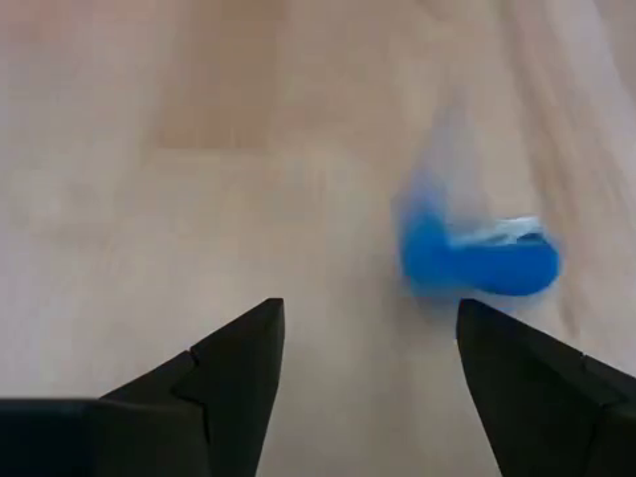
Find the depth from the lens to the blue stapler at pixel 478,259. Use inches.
The depth is 4.8 in.
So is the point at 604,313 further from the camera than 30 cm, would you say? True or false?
false
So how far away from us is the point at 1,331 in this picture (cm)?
Close to 12.7 cm.
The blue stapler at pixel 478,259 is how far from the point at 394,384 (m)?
Estimated: 0.044 m.
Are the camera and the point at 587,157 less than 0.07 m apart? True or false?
false
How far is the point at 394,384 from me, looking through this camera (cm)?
Approximately 12.1 cm.
